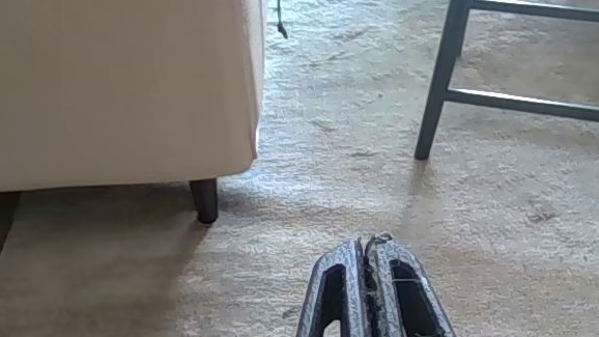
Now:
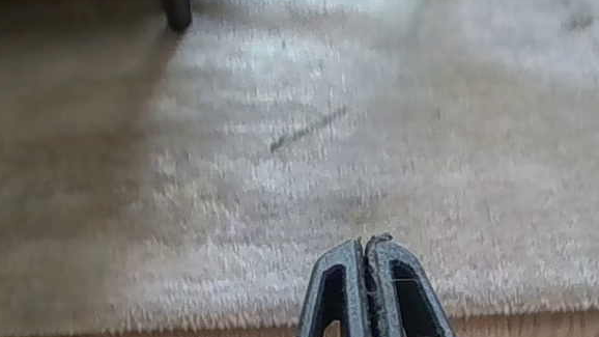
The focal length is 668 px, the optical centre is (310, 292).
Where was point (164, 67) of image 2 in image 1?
[193, 252]
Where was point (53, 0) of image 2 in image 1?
[105, 199]
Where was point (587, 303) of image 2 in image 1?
out of view
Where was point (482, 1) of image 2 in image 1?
[461, 201]
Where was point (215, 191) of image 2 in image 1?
out of view
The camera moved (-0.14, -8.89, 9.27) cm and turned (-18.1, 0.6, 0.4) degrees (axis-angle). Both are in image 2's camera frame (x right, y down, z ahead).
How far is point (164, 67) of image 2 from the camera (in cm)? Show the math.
In image 1: (193, 252)
Lens distortion: small
With the camera's turn undone = (193, 252) rotated by (18.1, -0.6, -0.4) degrees = (176, 29)
Disparity in y = 29 - 67 = -38 px
Pixels from centre = 29 - 292 = -263 px
Depth = (focal length * move down - pixels from centre * move ahead) / disparity = (668 * (-8.89) - (-263) * 9.27) / (-38) = (-5938.52 - (-2438.01)) / (-38) = -3500.51 / (-38) = 92.1 cm
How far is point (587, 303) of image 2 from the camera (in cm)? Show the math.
In image 1: out of view, so can't triangulate
Depth by eye ~ 75.3 cm
